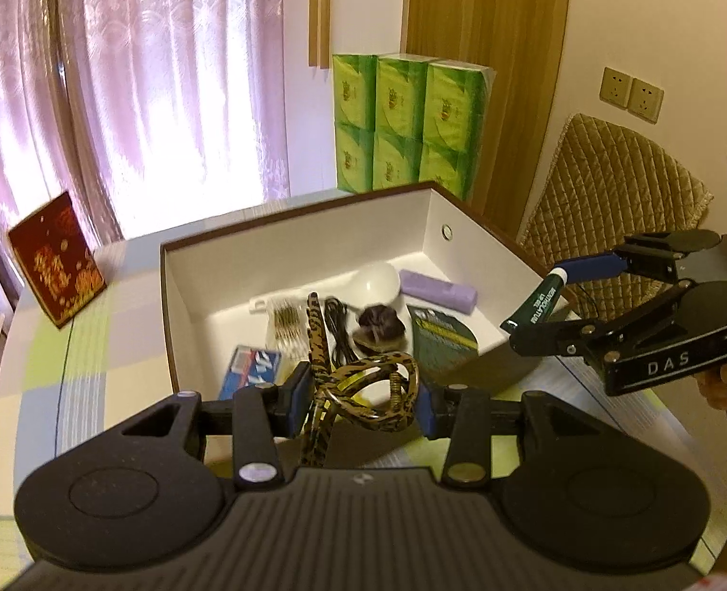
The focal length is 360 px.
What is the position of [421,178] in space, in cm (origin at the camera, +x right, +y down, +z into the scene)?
(9.5, -19.2, 56.0)

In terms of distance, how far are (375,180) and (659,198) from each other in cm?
62.7

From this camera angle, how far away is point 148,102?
998 millimetres

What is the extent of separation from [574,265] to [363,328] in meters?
0.21

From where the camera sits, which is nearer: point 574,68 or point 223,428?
point 223,428

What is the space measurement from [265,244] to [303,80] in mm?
881

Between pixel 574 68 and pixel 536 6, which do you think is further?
pixel 574 68

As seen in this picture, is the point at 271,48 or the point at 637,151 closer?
the point at 637,151

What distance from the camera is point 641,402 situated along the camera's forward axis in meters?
0.33

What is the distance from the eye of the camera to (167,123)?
1.09 m

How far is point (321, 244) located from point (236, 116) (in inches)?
42.53

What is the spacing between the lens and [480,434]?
75 millimetres

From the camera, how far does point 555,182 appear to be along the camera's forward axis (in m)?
0.80

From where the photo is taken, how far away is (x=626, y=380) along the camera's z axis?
11.3cm

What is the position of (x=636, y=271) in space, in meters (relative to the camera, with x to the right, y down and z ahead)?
(0.186, -0.015, 0.190)

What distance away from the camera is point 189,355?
30.1 cm

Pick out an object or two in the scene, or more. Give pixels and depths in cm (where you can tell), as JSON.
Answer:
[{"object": "leopard-print hair clip", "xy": [364, 394]}, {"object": "blue packet", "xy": [253, 366], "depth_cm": 32.1}, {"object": "red box", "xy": [58, 262], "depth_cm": 33.0}, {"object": "white scoop", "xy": [377, 280], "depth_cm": 43.3}, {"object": "dark green lip gel tube", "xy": [536, 306], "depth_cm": 20.0}, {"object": "checked worktop", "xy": [68, 362], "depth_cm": 33.1}]

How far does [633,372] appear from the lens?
11.1 cm
